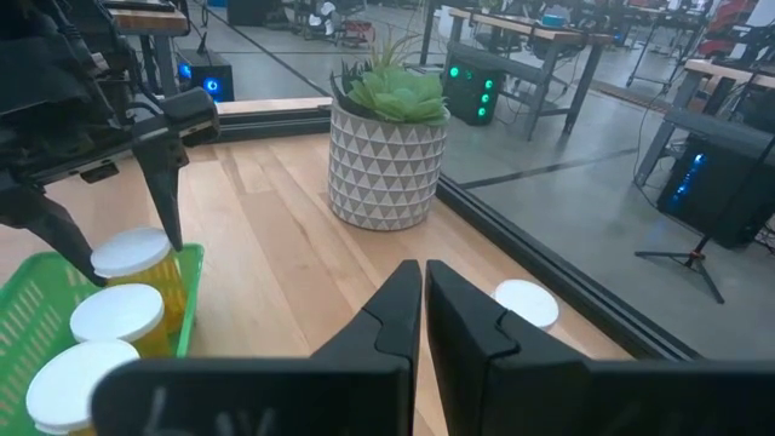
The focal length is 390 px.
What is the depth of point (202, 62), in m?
2.38
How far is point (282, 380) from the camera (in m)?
0.03
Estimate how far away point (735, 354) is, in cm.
163.6
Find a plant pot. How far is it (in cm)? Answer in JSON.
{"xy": [383, 153], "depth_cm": 39.8}
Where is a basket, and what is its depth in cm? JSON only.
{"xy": [46, 288], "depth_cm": 27.0}
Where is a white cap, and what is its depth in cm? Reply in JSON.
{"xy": [119, 314], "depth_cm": 22.8}
